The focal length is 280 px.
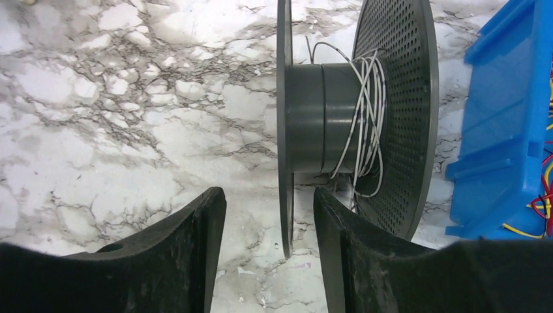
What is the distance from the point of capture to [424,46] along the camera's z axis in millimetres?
126

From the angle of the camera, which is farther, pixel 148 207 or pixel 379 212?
pixel 148 207

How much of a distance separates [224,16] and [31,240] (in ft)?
1.137

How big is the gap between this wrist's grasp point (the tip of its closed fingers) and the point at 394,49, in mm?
107

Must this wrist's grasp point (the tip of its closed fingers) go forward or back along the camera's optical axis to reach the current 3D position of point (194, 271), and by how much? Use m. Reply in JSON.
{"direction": "back", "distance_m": 0.053}

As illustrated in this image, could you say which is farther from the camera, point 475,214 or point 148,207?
point 148,207

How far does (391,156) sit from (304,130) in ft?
0.172

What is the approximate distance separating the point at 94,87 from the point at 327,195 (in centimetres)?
34.9

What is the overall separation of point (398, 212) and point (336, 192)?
153 millimetres

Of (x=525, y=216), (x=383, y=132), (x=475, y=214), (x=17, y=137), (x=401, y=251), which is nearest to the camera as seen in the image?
(x=401, y=251)

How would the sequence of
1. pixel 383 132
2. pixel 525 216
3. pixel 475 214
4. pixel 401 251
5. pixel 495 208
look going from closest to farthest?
1. pixel 401 251
2. pixel 383 132
3. pixel 495 208
4. pixel 475 214
5. pixel 525 216

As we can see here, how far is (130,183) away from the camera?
0.320m

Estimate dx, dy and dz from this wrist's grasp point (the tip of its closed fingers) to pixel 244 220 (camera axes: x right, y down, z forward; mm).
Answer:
(-31, 48, 154)

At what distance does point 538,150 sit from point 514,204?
0.129 ft

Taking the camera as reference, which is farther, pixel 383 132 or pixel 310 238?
pixel 310 238

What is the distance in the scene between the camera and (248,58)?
34.0 cm

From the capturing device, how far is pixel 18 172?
1.094 feet

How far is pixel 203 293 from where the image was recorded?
0.350 feet

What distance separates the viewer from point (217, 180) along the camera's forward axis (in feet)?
1.030

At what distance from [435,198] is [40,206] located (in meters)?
0.440

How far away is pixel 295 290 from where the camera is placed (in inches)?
11.25

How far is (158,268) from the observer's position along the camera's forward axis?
0.224ft

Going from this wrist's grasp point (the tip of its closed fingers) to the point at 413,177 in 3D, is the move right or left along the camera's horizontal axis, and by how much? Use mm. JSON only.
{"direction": "right", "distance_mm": 70}

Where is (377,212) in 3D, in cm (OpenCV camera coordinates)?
(6.2, 3.3, 17.5)

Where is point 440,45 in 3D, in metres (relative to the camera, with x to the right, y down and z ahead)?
(0.189, -0.131, 0.326)

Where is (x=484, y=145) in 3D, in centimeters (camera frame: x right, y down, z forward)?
(17.9, -1.1, 24.2)

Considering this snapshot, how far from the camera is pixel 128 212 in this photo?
0.314m
